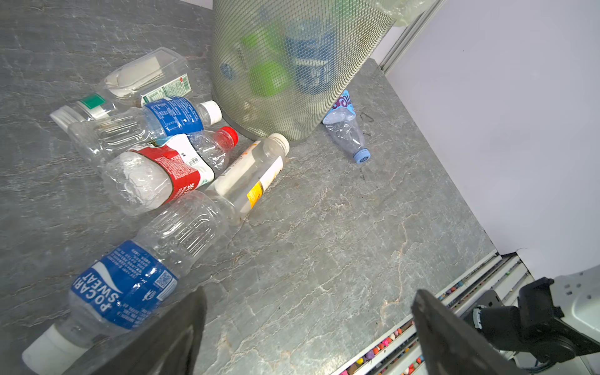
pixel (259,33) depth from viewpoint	10 inches
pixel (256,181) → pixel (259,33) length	6 inches
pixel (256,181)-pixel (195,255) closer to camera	Pixel (195,255)
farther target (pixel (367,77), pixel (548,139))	Pixel (367,77)
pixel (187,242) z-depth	8 inches
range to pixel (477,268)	19 inches
